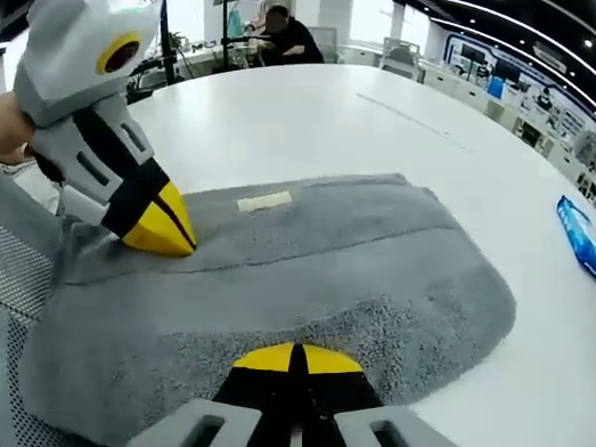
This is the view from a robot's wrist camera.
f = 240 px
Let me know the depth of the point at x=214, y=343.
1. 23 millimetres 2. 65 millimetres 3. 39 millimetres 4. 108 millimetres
4.
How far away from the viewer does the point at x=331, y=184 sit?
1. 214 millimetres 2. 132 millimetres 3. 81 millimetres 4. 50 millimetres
1.
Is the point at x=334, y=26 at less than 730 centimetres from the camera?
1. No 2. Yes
2.
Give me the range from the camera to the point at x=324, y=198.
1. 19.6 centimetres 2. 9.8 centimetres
1.
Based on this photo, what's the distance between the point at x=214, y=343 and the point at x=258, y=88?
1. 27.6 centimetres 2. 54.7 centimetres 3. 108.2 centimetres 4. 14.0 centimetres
2.
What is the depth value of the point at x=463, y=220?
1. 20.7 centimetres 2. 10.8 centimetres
1.
